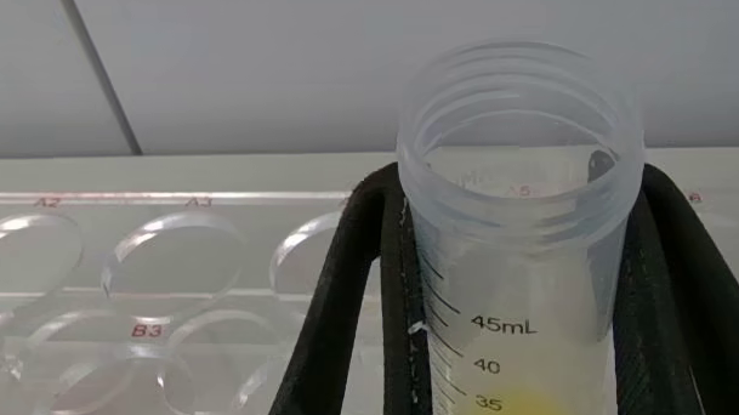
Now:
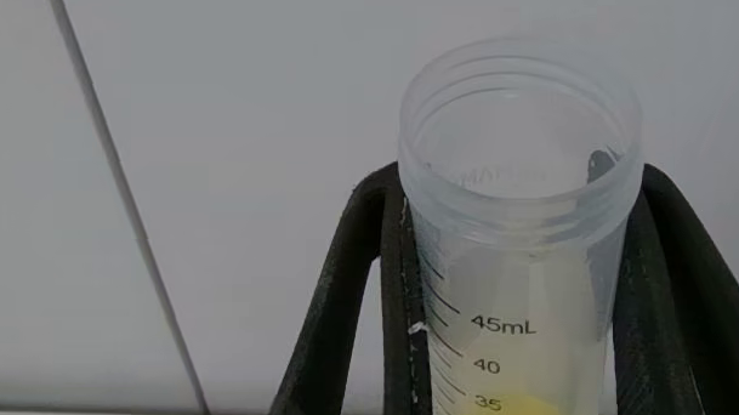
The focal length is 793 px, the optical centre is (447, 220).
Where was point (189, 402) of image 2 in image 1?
[118, 144]
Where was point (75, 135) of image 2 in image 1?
out of view
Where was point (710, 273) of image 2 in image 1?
on the gripper
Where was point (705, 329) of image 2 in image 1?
on the gripper
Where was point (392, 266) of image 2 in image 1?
on the gripper
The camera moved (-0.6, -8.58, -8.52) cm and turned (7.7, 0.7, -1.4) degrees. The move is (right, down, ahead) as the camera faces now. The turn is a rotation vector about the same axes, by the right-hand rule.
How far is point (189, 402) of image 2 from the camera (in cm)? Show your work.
Match in image 1: (118, 144)
Lens distortion: small
Without the rotation = (118, 144) rotated by (-7.7, -0.7, 1.4) degrees = (109, 243)
Shift in y = 243 - 402 = -159 px
Pixels from centre = 243 - 220 = 23 px
Depth = (focal length * move down - pixels from centre * move ahead) / shift = (793 * (-8.58) - 23 * (-8.52)) / (-159) = (-6803.94 - (-195.96)) / (-159) = -6607.98 / (-159) = 41.6 cm
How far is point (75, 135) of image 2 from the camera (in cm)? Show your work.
Match in image 1: out of view, so can't triangulate
Depth ≈ 31.2 cm
